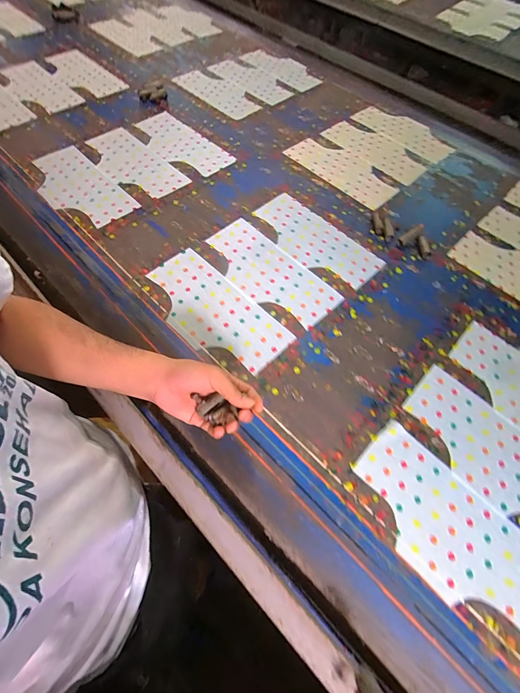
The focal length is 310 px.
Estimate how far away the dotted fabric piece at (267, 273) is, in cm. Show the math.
Edge pixels: (215, 233), (323, 318)
Physical span ≈ 29.2 cm
Span in pixels = √((323 - 215)² + (318 - 233)²) = 137 px
Depth = focal length × physical span / span in pixels = 310 × 29.2 / 137 = 66.1 cm
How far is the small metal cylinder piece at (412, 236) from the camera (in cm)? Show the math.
Edge pixels: (398, 244), (423, 226)
Physical span ≈ 7.1 cm
Span in pixels = √((423 - 398)² + (244 - 226)²) = 31 px
Depth = focal length × physical span / span in pixels = 310 × 7.1 / 31 = 71.0 cm
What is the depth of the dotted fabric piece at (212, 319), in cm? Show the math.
Edge pixels: (157, 267), (271, 362)
Physical span ≈ 29.0 cm
Span in pixels = √((271 - 157)² + (362 - 267)²) = 148 px
Depth = focal length × physical span / span in pixels = 310 × 29.0 / 148 = 60.7 cm
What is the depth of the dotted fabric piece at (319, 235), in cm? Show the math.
Edge pixels: (260, 206), (368, 281)
Physical span ≈ 30.1 cm
Span in pixels = √((368 - 260)² + (281 - 206)²) = 131 px
Depth = focal length × physical span / span in pixels = 310 × 30.1 / 131 = 71.2 cm
